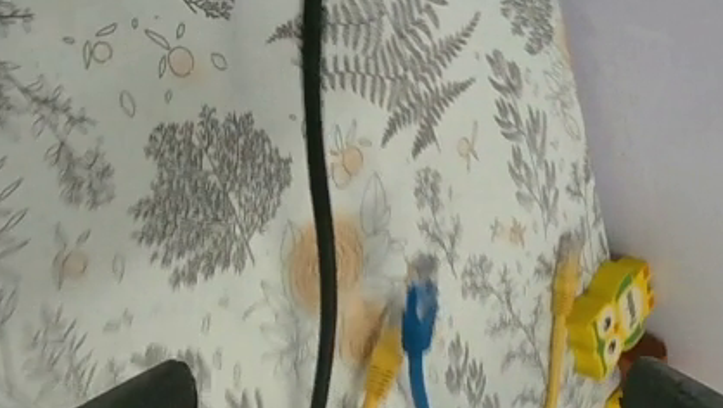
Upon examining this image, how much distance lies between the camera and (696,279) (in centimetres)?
42.3

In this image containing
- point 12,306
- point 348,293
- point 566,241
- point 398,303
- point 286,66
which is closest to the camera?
point 12,306

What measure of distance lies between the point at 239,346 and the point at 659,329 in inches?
12.11

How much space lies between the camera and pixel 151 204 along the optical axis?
24.9cm

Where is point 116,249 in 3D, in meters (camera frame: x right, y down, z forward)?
(-0.077, 0.015, 0.244)

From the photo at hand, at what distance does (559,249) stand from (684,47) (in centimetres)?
12.5

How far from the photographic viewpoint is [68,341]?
0.237 metres

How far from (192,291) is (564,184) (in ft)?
0.738

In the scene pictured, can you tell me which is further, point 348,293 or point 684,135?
point 684,135

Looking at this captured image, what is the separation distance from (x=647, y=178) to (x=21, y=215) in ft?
1.034

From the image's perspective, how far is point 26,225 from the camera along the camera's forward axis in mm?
224

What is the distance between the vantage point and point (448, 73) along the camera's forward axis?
1.086 ft

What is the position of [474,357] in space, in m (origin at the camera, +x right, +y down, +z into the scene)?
(0.059, 0.079, 0.377)

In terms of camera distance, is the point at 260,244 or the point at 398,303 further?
the point at 398,303

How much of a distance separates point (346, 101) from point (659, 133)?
7.16 inches

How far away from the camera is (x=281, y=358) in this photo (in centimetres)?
29.4

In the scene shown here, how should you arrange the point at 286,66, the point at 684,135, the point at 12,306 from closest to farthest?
the point at 12,306 < the point at 286,66 < the point at 684,135

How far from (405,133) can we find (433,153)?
20 millimetres

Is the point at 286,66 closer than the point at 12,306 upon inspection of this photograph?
No

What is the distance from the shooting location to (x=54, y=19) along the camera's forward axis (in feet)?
0.731

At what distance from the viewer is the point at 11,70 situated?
0.710ft

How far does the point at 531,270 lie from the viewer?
39.7 centimetres

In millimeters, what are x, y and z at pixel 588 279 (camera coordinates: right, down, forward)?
(137, 45, 438)
